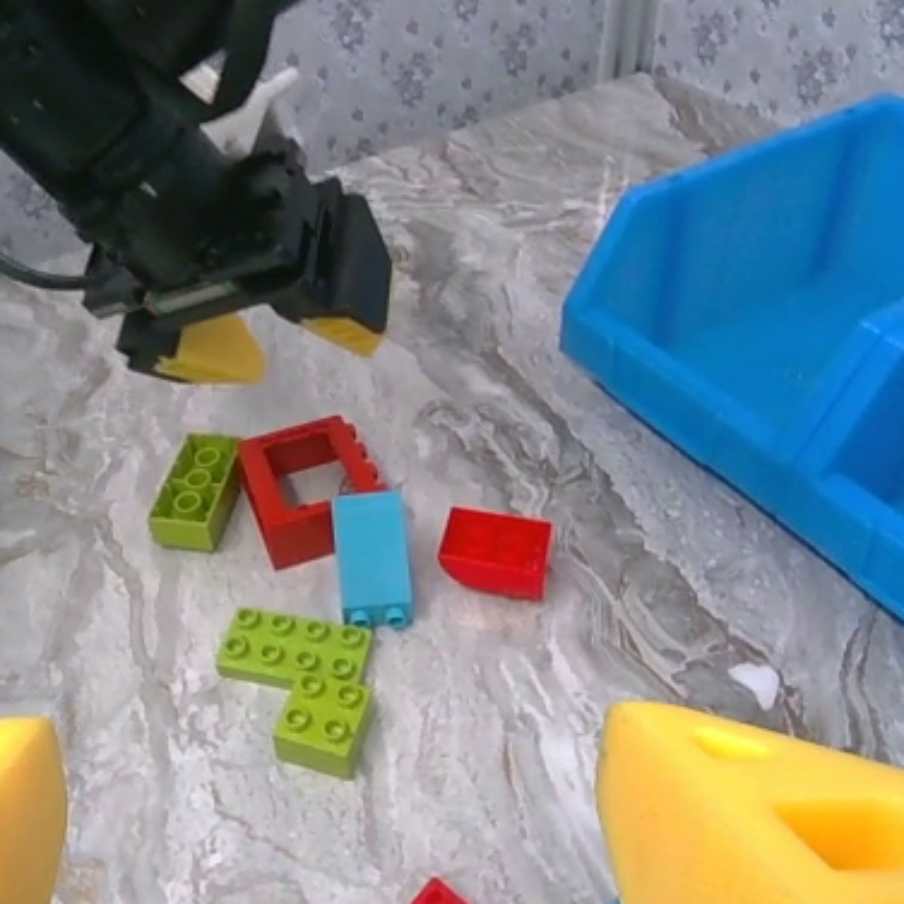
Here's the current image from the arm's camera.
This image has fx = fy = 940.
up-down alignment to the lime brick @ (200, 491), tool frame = 17.4 cm down
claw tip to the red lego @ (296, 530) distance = 35.4 cm
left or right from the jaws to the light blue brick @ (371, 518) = Right
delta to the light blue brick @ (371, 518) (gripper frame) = 2.4 cm right, then 15.5 cm down, then 28.6 cm forward
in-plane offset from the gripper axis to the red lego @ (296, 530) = 1.0 cm left, then 17.5 cm down
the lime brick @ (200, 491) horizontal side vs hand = Left
